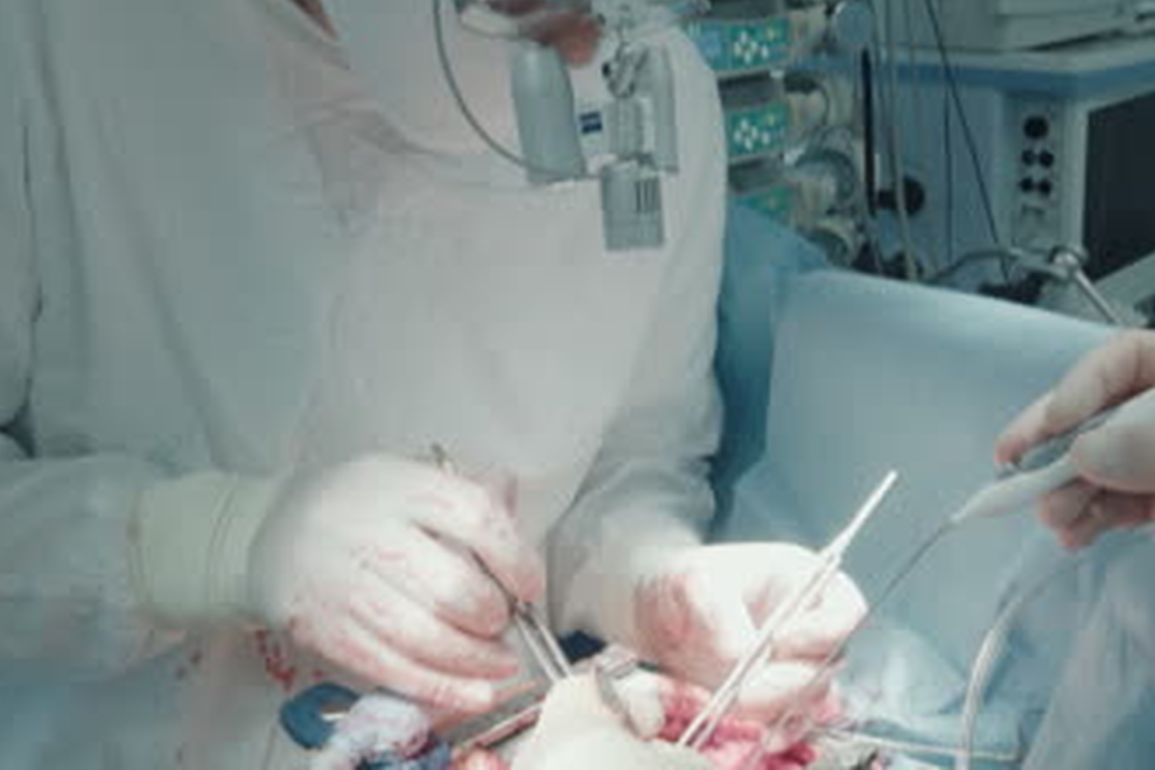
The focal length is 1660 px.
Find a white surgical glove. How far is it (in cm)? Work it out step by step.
Position in the image: (348, 568)
Endpoints: (138, 526), (537, 596)
Span in the image = √((537 - 138)² + (596 - 526)²) = 405 px
Actual span ≈ 19.6 cm
Distance from the camera = focal length × actual span / span in the image = 1660 × 19.6 / 405 = 80.3 cm
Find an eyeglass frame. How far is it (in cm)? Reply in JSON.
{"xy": [575, 1], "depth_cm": 80.0}
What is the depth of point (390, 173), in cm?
90.0
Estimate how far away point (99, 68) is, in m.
0.829
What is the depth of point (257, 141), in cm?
86.2
